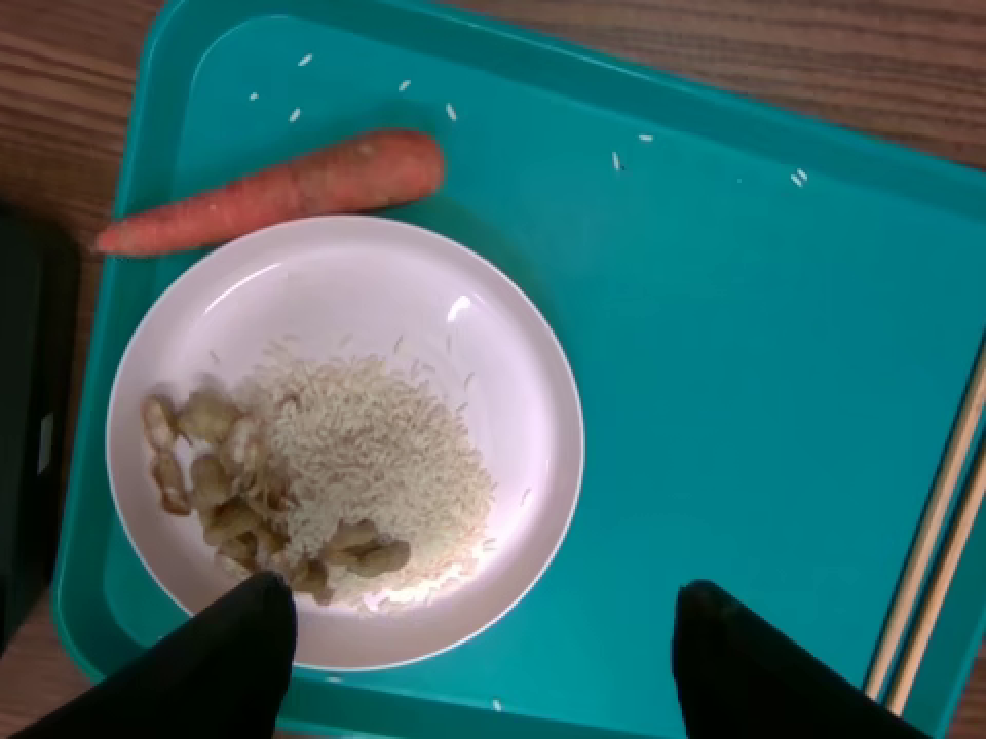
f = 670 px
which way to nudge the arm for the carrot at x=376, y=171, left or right left
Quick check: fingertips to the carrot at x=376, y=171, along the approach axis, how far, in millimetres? 175 millimetres
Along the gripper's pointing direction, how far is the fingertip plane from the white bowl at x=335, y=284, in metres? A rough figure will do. 0.18 metres
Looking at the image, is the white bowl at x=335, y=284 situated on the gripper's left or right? left
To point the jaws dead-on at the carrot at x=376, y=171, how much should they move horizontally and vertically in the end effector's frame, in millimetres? 39 millimetres to the left, 32 millimetres up
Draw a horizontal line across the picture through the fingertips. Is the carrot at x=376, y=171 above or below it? above
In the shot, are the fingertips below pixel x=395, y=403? yes
